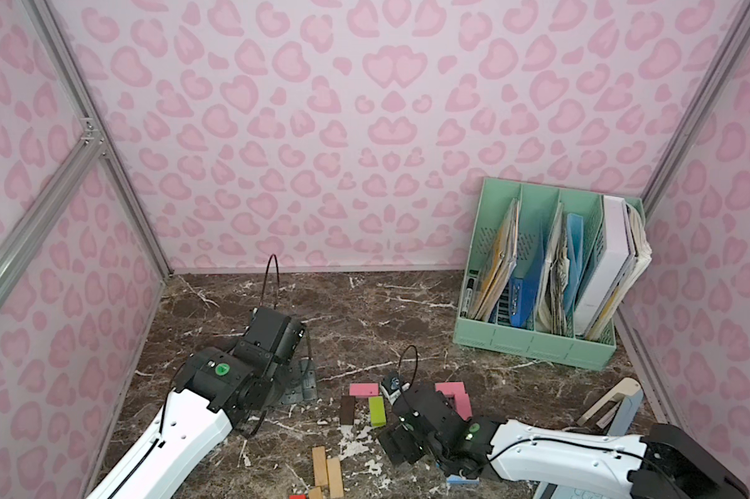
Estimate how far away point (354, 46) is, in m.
0.869
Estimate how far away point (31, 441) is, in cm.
80.3
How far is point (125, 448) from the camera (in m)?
0.934
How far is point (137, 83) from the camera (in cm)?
90.6
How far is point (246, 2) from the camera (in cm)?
81.3
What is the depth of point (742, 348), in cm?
87.0
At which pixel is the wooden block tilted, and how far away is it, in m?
(334, 467), 0.894 m
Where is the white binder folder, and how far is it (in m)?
(619, 264), 0.906 m
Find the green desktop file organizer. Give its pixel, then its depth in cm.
(547, 272), 93.2 cm
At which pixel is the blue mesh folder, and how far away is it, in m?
(523, 294), 1.172 m
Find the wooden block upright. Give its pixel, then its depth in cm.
(319, 455), 90.6 cm
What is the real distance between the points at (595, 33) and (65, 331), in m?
1.124
